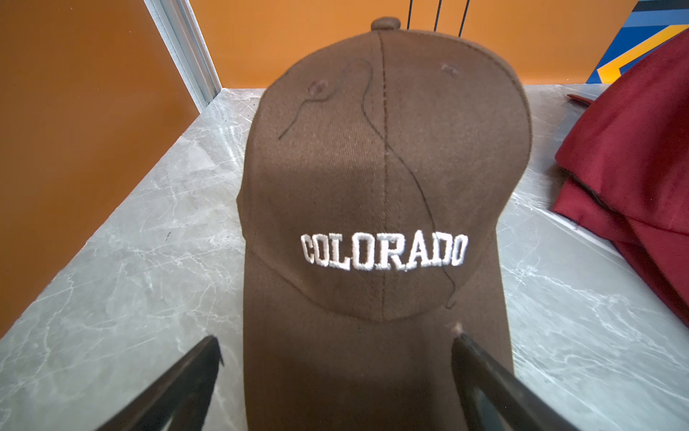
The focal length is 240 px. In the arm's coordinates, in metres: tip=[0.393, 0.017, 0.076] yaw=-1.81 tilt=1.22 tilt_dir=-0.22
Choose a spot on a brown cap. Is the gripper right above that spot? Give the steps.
Brown cap: pixel (388, 146)
Spot straight below the gripper: (339, 363)
Gap right in the image ≈ 0.021 m
Gap up in the image ≈ 0.047 m
Image right, in the arm's axes = (cos(yaw), sin(yaw)) = (cos(-1.81), sin(-1.81)) = (-0.237, -0.972)
Image up, in the arm's axes = (-sin(yaw), cos(yaw)) = (0.972, -0.237)
Move = gap right × image right + gap up × image up = 0.021 × (-0.237, -0.972) + 0.047 × (0.972, -0.237) = (0.041, -0.032) m
New position = tip + move = (0.393, 0.017) + (0.041, -0.032) = (0.434, -0.015) m
Length of the move = √(0.041² + (-0.032)²) = 0.052 m
Lined up (within 0.02 m)? 0.052 ≥ 0.02, so no
